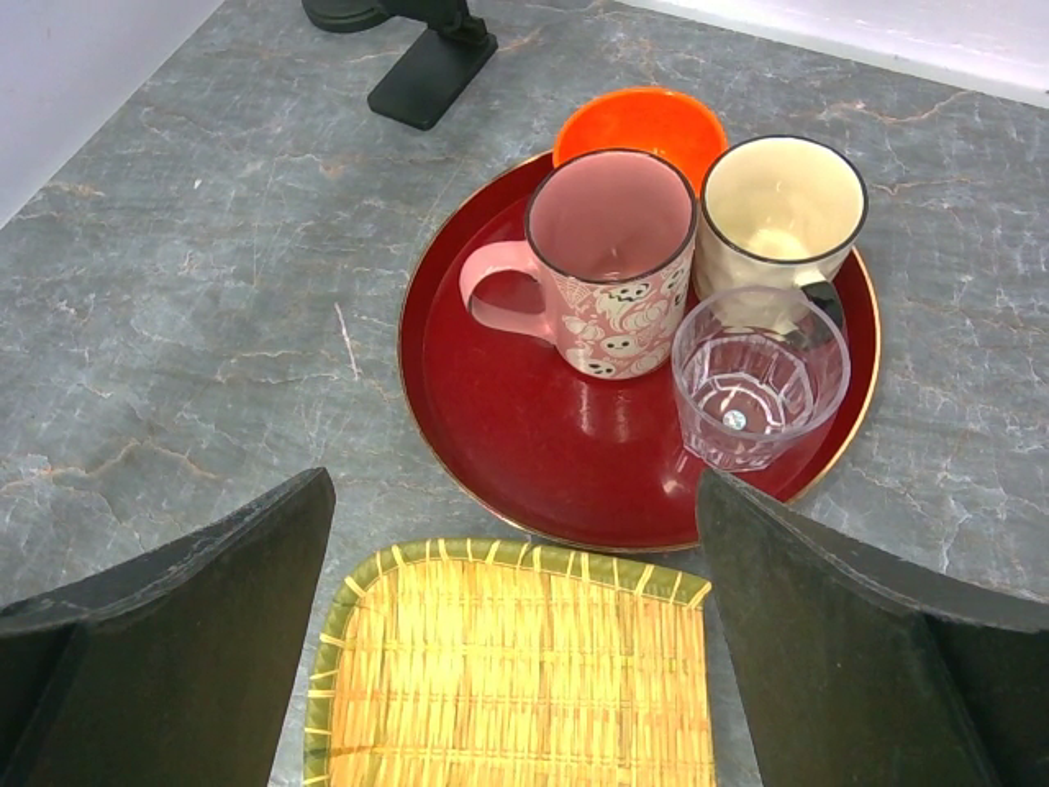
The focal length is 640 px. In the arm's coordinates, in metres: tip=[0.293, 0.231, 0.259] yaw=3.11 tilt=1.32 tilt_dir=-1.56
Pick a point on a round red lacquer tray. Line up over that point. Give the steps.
Round red lacquer tray: at (574, 458)
Where the gripper would land: (582, 609)
Error right in the image ~ -0.002 m
Error up in the image ~ 0.092 m
Image right, in the arm's axes = (cos(yaw), sin(yaw)) = (cos(3.11), sin(3.11)) = (-1.000, 0.032)
Image up, in the arm's axes = (-sin(yaw), cos(yaw)) = (-0.032, -1.000)
Move = error right * image right + error up * image up = -0.002 * (-1.000, 0.032) + 0.092 * (-0.032, -1.000) = (-0.001, -0.092) m
New position = tip + move = (0.293, 0.231) + (-0.001, -0.092) = (0.292, 0.139) m
Distance to move = sqrt((-0.001)**2 + (-0.092)**2) = 0.092 m
Already lined up (within 0.02 m)? 0.092 >= 0.02, so no
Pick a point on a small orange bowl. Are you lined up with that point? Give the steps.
Small orange bowl: at (661, 122)
Where the gripper would land: (582, 609)
Error right in the image ~ 0.073 m
Error up in the image ~ 0.312 m
Image right, in the arm's axes = (cos(yaw), sin(yaw)) = (cos(3.11), sin(3.11)) = (-1.000, 0.032)
Image up, in the arm's axes = (-sin(yaw), cos(yaw)) = (-0.032, -1.000)
Move = error right * image right + error up * image up = 0.073 * (-1.000, 0.032) + 0.312 * (-0.032, -1.000) = (-0.083, -0.310) m
New position = tip + move = (0.293, 0.231) + (-0.083, -0.310) = (0.210, -0.079) m
Distance to move = sqrt((-0.083)**2 + (-0.310)**2) = 0.321 m
Lined up (within 0.02 m)? 0.321 >= 0.02, so no
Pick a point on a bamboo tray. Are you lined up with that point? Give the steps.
Bamboo tray: at (485, 663)
Where the gripper would land: (582, 609)
Error right in the image ~ -0.056 m
Error up in the image ~ -0.026 m
Image right, in the arm's axes = (cos(yaw), sin(yaw)) = (cos(3.11), sin(3.11)) = (-1.000, 0.032)
Image up, in the arm's axes = (-sin(yaw), cos(yaw)) = (-0.032, -1.000)
Move = error right * image right + error up * image up = -0.056 * (-1.000, 0.032) + (-0.026) * (-0.032, -1.000) = (0.057, 0.024) m
New position = tip + move = (0.293, 0.231) + (0.057, 0.024) = (0.350, 0.255) m
Distance to move = sqrt(0.057**2 + 0.024**2) = 0.062 m
Lined up (within 0.02 m)? 0.062 >= 0.02, so no
